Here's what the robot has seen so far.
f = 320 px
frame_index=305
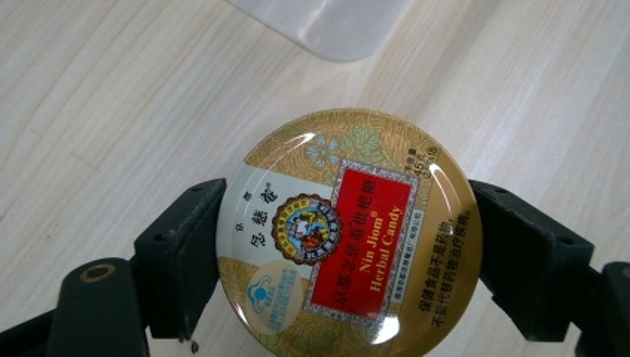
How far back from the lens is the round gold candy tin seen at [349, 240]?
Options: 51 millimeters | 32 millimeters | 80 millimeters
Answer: 80 millimeters
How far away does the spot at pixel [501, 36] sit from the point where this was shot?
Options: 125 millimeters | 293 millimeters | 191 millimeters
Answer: 191 millimeters
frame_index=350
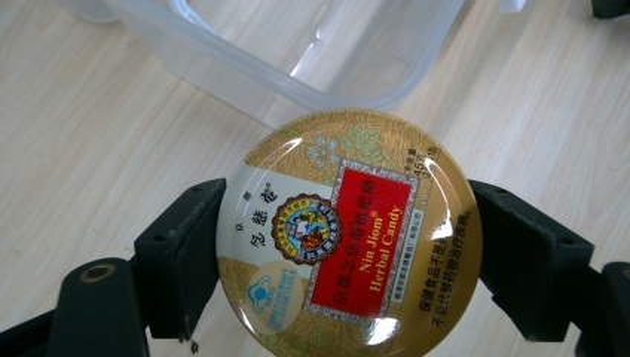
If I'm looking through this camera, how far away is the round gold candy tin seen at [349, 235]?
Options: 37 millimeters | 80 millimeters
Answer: 80 millimeters
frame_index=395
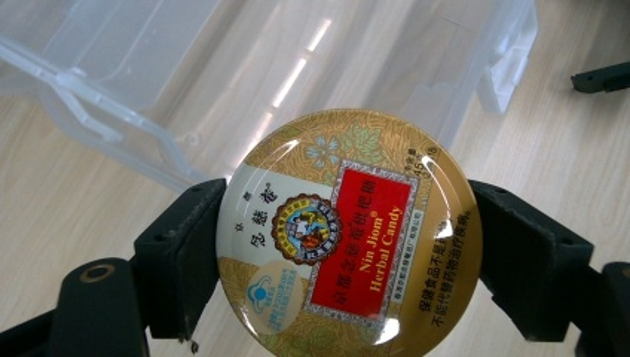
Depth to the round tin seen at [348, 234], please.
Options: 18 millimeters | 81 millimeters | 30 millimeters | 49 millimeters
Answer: 81 millimeters
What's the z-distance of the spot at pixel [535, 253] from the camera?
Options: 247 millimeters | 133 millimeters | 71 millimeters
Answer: 71 millimeters
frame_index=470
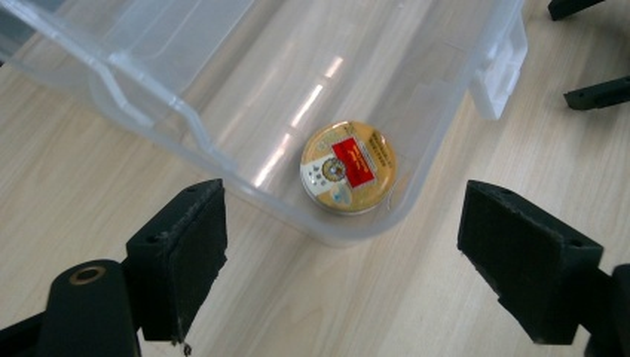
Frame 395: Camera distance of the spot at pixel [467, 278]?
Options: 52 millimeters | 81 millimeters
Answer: 81 millimeters
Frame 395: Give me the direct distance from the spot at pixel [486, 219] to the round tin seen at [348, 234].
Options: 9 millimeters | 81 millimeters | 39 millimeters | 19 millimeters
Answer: 39 millimeters
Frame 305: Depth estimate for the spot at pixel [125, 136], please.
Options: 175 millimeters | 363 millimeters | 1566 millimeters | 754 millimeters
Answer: 175 millimeters
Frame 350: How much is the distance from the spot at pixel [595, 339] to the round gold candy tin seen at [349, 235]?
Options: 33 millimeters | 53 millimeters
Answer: 53 millimeters
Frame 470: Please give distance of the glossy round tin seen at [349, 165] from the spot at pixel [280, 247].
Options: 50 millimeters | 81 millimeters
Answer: 81 millimeters
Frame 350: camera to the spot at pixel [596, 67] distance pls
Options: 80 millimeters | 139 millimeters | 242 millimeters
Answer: 242 millimeters
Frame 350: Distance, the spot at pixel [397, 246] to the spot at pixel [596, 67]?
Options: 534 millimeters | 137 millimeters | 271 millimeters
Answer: 271 millimeters
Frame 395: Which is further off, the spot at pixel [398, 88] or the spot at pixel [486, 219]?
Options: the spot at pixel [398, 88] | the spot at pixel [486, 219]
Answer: the spot at pixel [398, 88]
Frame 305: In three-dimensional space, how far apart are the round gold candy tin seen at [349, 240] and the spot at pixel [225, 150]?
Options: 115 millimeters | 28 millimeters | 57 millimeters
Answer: 115 millimeters
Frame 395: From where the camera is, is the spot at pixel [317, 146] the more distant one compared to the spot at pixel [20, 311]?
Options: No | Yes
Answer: No
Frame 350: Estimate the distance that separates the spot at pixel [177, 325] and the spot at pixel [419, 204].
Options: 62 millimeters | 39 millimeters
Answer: 62 millimeters
